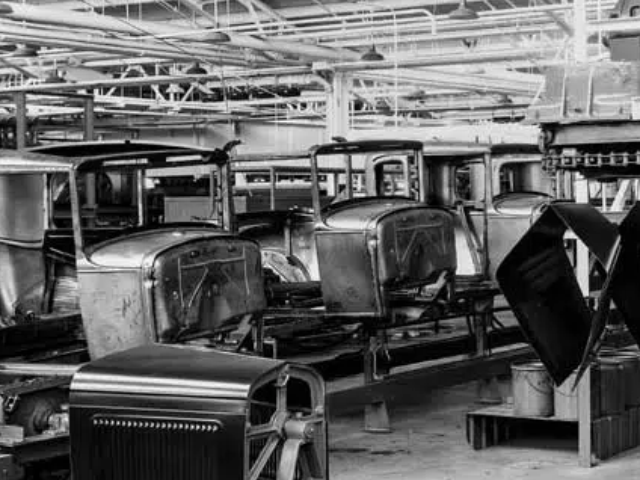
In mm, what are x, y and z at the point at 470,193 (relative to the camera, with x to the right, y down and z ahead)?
(1588, -490, 14862)

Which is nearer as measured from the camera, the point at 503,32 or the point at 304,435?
the point at 304,435

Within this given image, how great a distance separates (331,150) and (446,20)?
7678mm

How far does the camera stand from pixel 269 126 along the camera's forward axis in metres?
32.0

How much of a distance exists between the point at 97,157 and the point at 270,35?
14.1 meters

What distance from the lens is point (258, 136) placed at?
108 feet

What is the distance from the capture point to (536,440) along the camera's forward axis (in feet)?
30.7

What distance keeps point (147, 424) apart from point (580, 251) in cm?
421

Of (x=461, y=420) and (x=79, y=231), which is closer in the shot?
(x=79, y=231)

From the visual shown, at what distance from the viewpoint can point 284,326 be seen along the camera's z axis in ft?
36.5

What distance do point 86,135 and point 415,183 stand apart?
201 inches

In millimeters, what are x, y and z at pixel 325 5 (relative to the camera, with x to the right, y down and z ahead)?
(88, -3352, 20314)

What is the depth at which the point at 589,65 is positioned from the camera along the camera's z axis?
7249mm

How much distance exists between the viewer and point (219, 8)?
72.7 feet

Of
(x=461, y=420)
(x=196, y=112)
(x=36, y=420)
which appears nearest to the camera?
(x=36, y=420)

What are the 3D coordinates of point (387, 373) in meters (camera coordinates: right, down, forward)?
(0.49, 0.97, 10.23)

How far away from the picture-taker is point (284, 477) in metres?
5.52

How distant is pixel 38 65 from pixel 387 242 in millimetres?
15292

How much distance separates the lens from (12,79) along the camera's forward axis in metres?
27.4

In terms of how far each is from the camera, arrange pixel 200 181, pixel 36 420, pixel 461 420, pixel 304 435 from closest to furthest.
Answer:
pixel 304 435 → pixel 36 420 → pixel 461 420 → pixel 200 181

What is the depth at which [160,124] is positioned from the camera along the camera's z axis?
28.7 metres

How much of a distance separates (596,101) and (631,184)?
4.73 meters

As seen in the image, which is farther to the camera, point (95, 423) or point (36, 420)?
point (36, 420)
